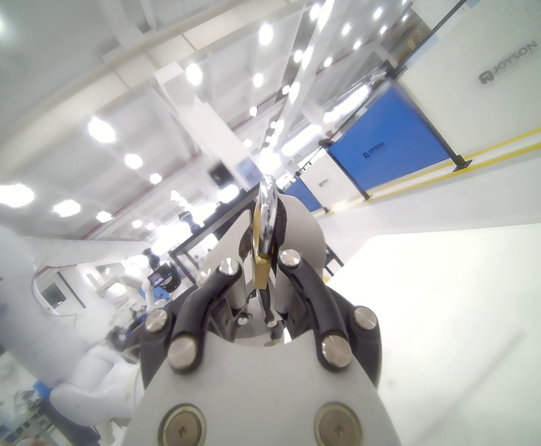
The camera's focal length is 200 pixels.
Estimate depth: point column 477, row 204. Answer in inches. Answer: Approximately 51.0 inches.
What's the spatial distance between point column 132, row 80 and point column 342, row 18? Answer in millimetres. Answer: Roughly 3473 millimetres in a straight line.
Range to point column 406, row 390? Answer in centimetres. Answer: Approximately 23.9 centimetres.
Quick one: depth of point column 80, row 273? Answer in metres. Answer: 4.703 metres.
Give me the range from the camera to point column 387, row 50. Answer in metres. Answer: Somewhere near 4.417 metres.
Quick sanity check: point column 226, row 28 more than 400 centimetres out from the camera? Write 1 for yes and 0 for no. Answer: 0
